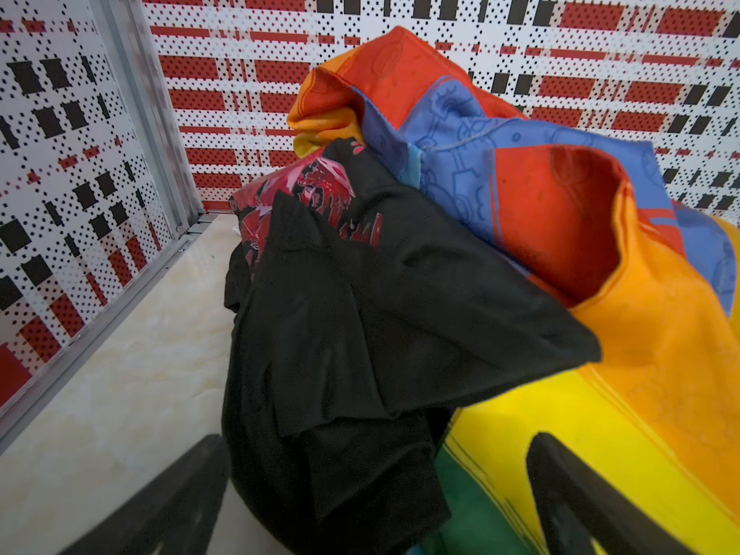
1. Where in the image can you see the black garment? If something is missing from the image, reply can't see it.
x=360, y=312
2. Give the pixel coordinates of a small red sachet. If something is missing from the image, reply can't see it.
can't see it
3. the depth at point x=387, y=401 in inches? Answer in a sentence.
The range from the camera to point x=387, y=401 is 5.3 inches.
4. Locate the rainbow fabric with one point. If something is missing from the image, reply can't see it.
x=647, y=360
